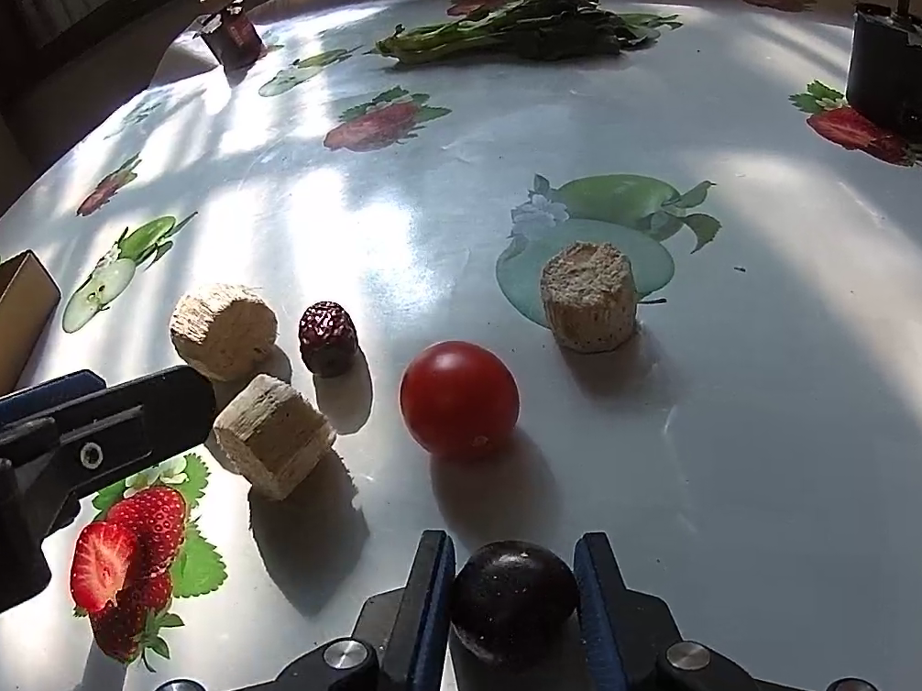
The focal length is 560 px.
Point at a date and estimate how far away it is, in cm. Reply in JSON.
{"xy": [328, 338], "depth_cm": 16.5}
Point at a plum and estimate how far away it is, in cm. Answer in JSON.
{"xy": [514, 598], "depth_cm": 10.5}
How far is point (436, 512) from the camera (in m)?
0.142
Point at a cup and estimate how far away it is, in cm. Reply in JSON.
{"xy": [896, 72], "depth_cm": 19.6}
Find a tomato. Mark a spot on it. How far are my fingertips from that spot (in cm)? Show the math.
Where the fingertips would meet: at (513, 557), depth ≈ 12.9 cm
Tomato: at (459, 398), depth ≈ 13.4 cm
Ahead = object depth - fingertip depth = 13.4 - 12.9 = 0.5 cm
Right of the fingertips ≈ -1.3 cm
Down from the fingertips ≈ -3.7 cm
Distance = sqrt(ahead^2 + right^2 + down^2) = sqrt(0.5^2 + (-1.3)^2 + (-3.7)^2) = 4.0 cm
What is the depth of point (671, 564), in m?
0.124
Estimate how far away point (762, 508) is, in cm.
12.7
